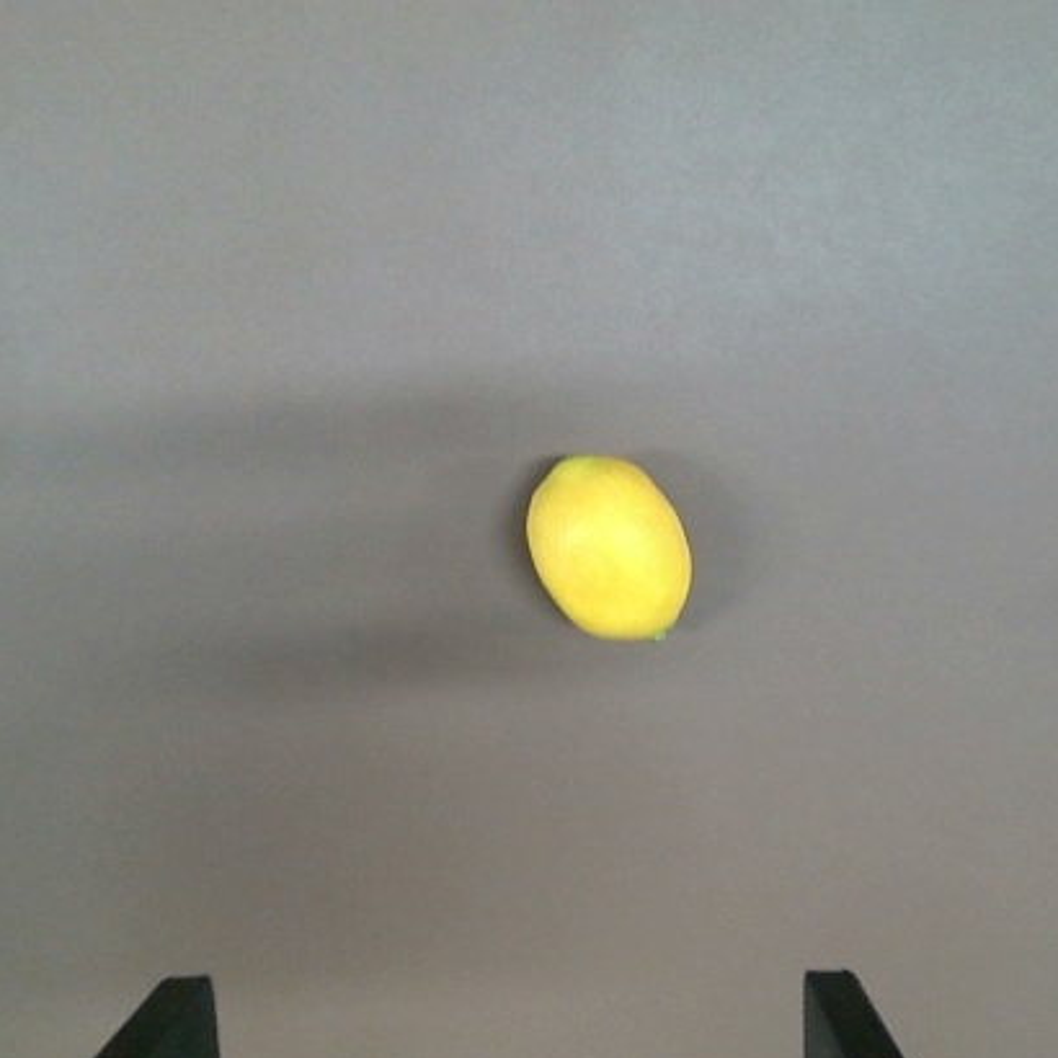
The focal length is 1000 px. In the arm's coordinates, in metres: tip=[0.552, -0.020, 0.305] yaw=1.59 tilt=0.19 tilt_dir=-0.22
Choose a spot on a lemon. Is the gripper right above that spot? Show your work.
Lemon: at (605, 530)
Spot straight below the gripper: (574, 577)
Offset right in the image ≈ 0.012 m
Offset up in the image ≈ 0.020 m
Image right, in the arm's axes = (cos(yaw), sin(yaw)) = (cos(1.59), sin(1.59)) = (-0.019, 1.000)
Image up, in the arm's axes = (-sin(yaw), cos(yaw)) = (-1.000, -0.019)
Move = offset right × image right + offset up × image up = 0.012 × (-0.019, 1.000) + 0.020 × (-1.000, -0.019) = (-0.020, 0.012) m
Goal = tip + move = (0.552, -0.020) + (-0.020, 0.012) = (0.532, -0.008) m
Distance to move = √((-0.020)² + 0.012²) = 0.023 m
Lined up (within 0.02 m)? 0.023 ≥ 0.02, so no
